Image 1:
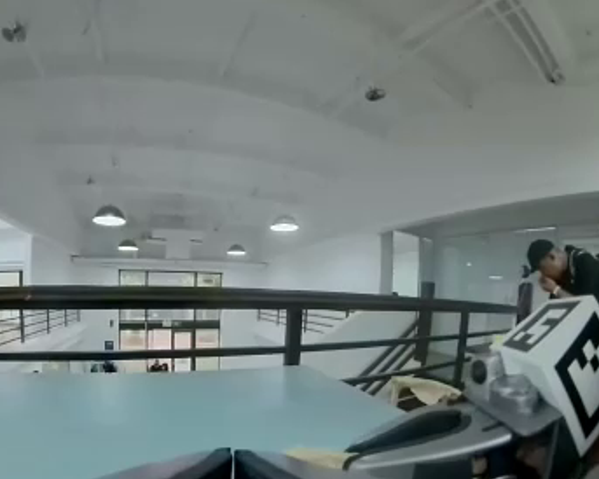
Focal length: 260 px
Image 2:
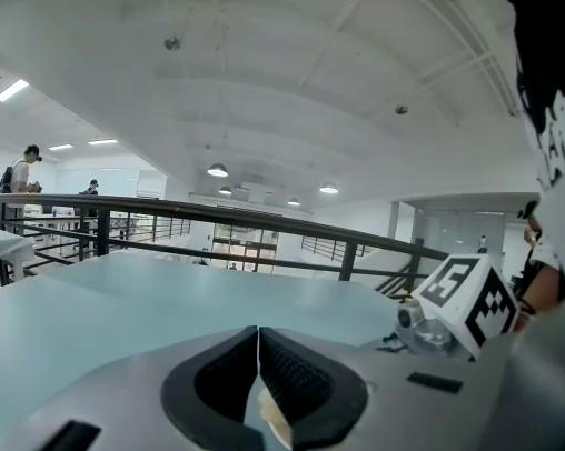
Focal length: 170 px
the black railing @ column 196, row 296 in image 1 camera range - 0.79 m
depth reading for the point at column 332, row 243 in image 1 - 5.68 m
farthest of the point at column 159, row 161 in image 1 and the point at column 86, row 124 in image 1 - the point at column 159, row 161 in image 1
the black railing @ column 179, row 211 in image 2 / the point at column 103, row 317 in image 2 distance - 0.58 m
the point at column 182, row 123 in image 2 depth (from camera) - 3.53 m
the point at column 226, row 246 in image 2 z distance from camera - 6.19 m
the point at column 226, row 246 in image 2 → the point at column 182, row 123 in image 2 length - 4.36 m
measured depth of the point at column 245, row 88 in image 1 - 3.32 m
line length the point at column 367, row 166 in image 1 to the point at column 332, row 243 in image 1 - 1.63 m
